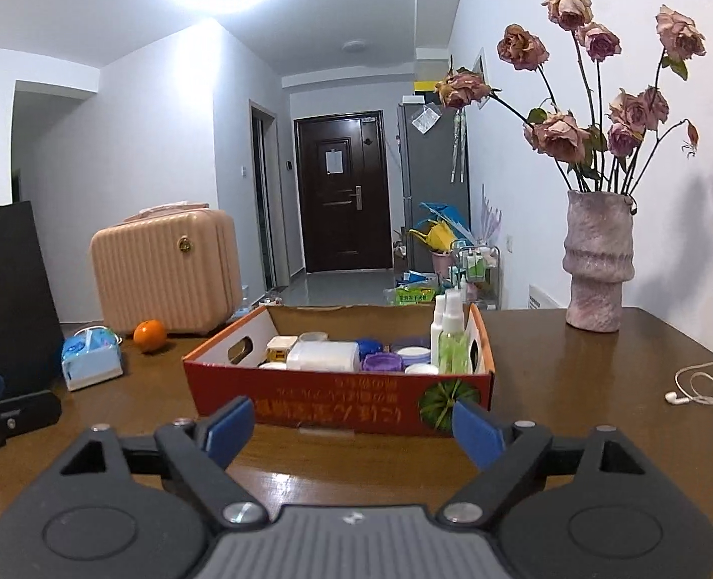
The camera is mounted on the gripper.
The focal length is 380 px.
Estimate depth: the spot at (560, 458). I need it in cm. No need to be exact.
8
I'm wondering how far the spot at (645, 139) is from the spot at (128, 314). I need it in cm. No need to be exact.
116
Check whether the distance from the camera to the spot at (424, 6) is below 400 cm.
yes
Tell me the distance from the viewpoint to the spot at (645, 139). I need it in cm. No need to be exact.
58
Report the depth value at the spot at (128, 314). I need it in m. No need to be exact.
0.67
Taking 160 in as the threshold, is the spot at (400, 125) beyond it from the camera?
no
